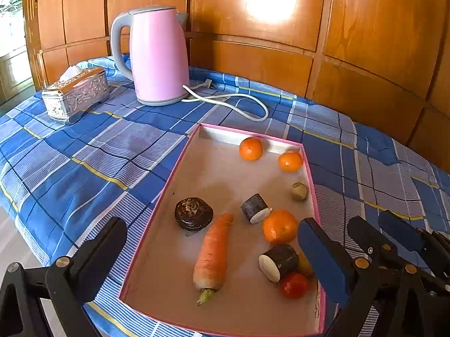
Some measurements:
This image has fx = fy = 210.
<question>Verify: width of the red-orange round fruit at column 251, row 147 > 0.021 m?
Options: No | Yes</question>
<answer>Yes</answer>
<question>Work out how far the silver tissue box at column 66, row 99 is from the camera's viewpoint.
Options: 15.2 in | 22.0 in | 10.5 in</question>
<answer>15.2 in</answer>
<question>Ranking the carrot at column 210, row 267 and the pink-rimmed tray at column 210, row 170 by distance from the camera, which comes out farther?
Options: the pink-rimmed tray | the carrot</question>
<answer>the pink-rimmed tray</answer>
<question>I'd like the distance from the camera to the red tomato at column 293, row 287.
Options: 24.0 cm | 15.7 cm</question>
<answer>15.7 cm</answer>
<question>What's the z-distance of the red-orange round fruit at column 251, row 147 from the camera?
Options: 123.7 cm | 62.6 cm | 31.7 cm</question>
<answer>31.7 cm</answer>
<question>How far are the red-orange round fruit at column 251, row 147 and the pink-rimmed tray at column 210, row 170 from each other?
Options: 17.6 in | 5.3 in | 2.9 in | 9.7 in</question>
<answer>2.9 in</answer>
